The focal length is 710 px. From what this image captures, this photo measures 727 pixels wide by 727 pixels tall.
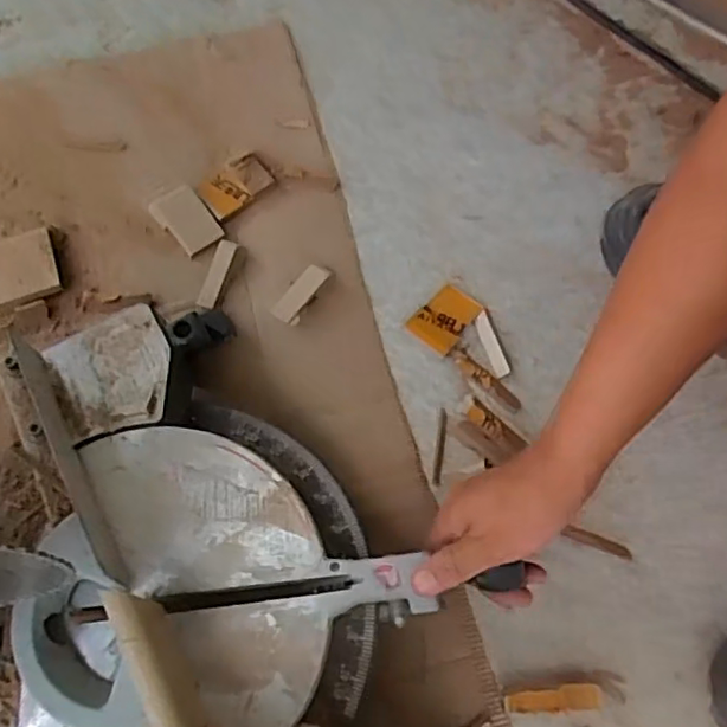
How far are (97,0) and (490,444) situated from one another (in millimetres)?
668

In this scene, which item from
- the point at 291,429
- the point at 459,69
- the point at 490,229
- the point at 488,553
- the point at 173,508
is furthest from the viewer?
the point at 459,69

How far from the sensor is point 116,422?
541mm

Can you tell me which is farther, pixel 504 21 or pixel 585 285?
pixel 504 21

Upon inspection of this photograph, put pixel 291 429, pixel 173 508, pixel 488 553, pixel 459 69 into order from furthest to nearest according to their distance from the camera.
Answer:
pixel 459 69
pixel 291 429
pixel 173 508
pixel 488 553

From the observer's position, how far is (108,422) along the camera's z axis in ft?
1.776

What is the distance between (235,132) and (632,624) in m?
0.578

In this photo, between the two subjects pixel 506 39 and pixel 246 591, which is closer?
pixel 246 591

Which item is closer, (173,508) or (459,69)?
(173,508)

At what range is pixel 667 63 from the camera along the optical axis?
2.446ft

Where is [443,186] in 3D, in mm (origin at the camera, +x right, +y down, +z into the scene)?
(79, -175, 706)

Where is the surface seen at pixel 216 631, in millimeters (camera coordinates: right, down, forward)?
(-98, 179, 477)

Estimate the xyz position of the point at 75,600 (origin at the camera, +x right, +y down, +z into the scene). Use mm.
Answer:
(-197, 162, 488)

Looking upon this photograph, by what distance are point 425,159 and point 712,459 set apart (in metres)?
0.385

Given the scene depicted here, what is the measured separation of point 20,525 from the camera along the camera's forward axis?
51.0 centimetres

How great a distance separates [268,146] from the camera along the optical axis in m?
0.721

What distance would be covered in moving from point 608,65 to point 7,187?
2.067 feet

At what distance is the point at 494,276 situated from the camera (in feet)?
2.189

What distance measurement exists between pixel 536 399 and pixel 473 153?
0.868 feet

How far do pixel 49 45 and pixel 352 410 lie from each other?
551 mm

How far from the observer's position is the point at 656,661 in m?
0.536

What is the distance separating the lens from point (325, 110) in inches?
29.45

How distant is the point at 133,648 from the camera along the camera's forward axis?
1.363ft
